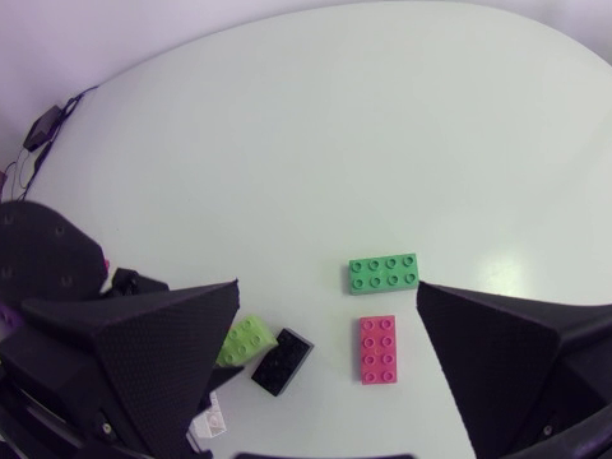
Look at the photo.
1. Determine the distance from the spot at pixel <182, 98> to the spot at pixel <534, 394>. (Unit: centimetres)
57.9 cm
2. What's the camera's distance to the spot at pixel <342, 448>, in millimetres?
223 mm
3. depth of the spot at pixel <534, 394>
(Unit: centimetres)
4.0 cm
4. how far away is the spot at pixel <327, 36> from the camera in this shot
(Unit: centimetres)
43.0 cm
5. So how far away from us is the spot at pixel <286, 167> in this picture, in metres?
0.346 m
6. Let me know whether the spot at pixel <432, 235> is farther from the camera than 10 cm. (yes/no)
yes
